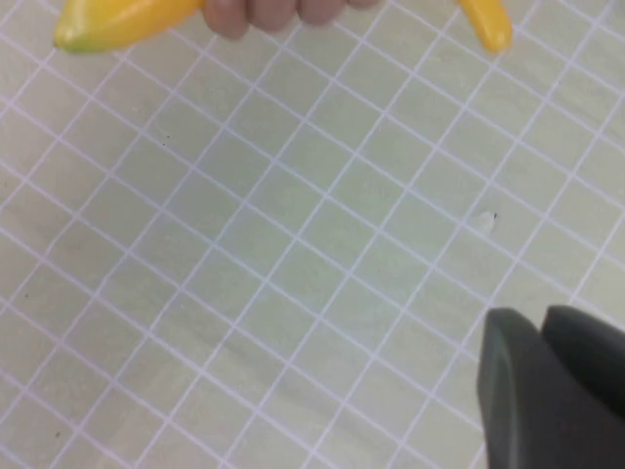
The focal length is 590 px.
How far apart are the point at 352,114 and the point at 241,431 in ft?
0.826

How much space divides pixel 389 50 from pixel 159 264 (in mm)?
246

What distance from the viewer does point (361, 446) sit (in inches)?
16.53

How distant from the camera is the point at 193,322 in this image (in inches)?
17.14

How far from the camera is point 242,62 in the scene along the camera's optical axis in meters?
0.473

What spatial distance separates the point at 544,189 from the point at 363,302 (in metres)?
0.163

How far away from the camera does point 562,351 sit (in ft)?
0.323

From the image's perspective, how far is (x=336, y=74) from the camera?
1.544 ft

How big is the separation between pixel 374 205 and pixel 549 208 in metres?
0.132

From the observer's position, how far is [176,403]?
42.5 cm

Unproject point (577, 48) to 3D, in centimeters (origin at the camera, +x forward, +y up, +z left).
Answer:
(47.3, 15.8, -21.1)

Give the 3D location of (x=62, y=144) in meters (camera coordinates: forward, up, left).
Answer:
(0.462, 0.080, 0.191)

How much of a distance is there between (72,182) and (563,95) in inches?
15.18

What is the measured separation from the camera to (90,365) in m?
0.429

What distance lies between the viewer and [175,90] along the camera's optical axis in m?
0.471

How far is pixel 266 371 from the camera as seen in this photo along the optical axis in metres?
0.429

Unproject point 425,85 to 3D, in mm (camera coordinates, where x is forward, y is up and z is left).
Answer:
(469, 127, -90)

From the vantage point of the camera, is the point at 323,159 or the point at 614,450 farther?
the point at 323,159

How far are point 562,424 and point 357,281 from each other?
0.367m

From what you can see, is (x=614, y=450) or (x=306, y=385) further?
(x=306, y=385)
